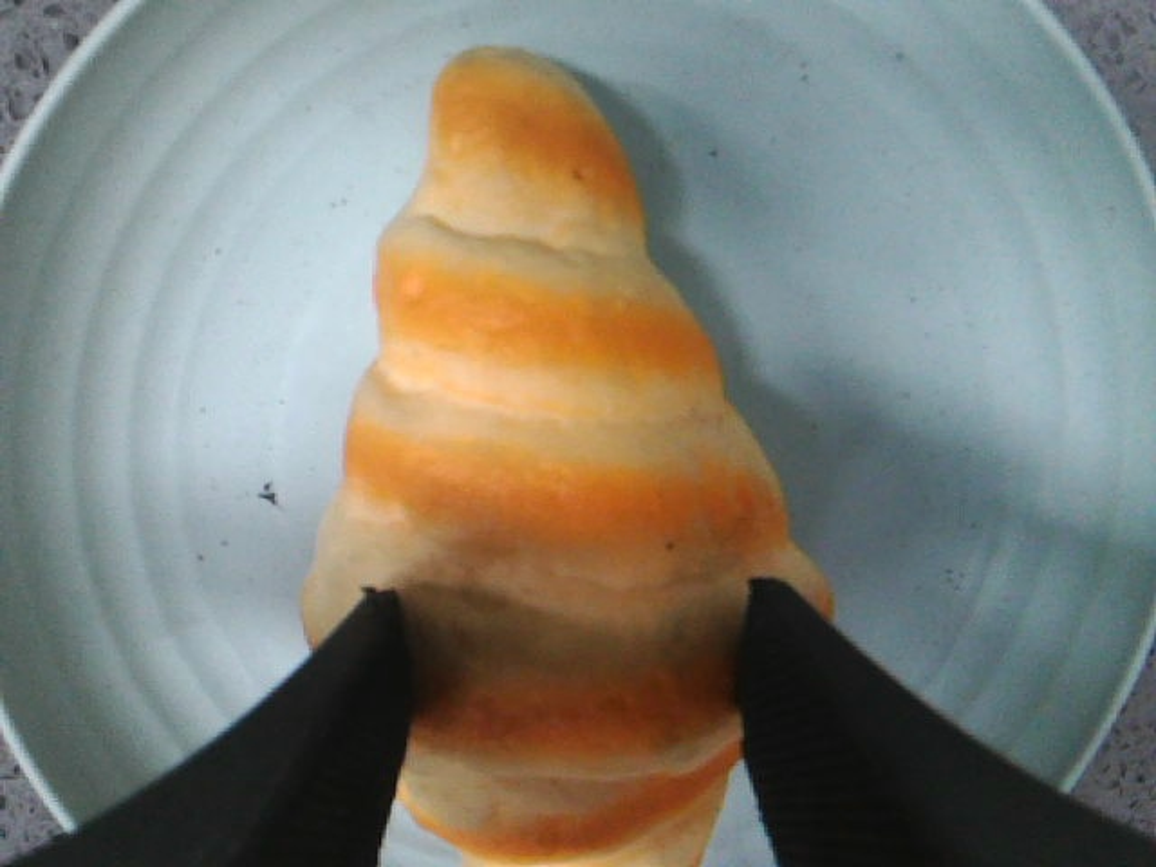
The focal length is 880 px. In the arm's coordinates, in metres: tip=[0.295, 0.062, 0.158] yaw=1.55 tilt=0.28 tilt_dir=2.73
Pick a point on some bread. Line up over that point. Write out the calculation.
Bread: at (564, 497)
Going straight down, the gripper lands at: (590, 653)
Gap right in the picture ~ -0.002 m
Gap up in the picture ~ 0.020 m
Picture right, in the arm's axes = (cos(yaw), sin(yaw)) = (cos(1.55), sin(1.55)) = (0.021, 1.000)
Picture up, in the arm's axes = (-sin(yaw), cos(yaw)) = (-1.000, 0.021)
Move = gap right * picture right + gap up * picture up = -0.002 * (0.021, 1.000) + 0.020 * (-1.000, 0.021) = (-0.020, -0.002) m
New position = tip + move = (0.295, 0.062) + (-0.020, -0.002) = (0.275, 0.060) m
Distance to move = sqrt((-0.020)**2 + (-0.002)**2) = 0.02010 m
Lined up before moving (within 0.02 m)? 0.02010 >= 0.02, so no
